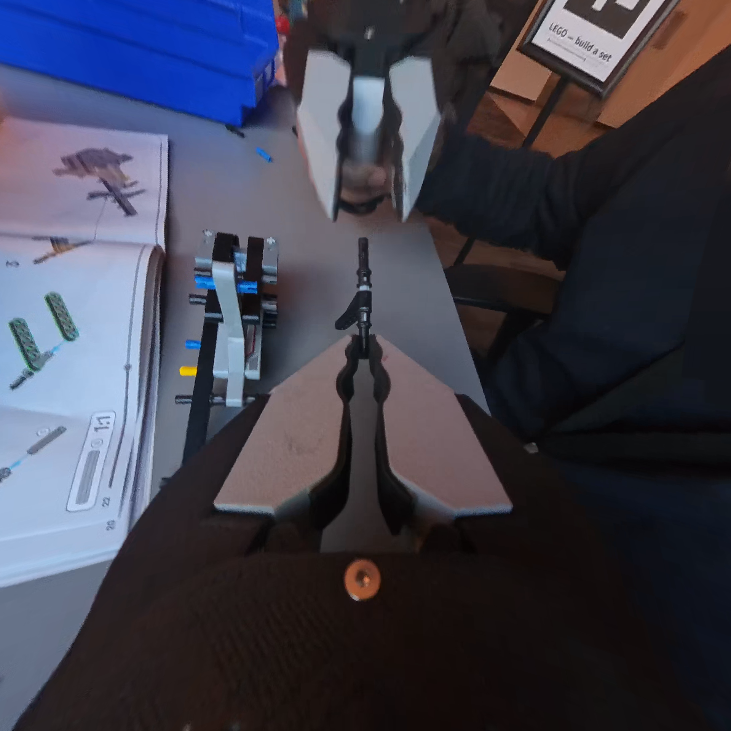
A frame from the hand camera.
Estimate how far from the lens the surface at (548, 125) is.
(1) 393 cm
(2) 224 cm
1
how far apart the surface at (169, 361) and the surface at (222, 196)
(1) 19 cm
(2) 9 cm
1
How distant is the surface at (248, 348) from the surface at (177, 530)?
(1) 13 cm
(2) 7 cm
1
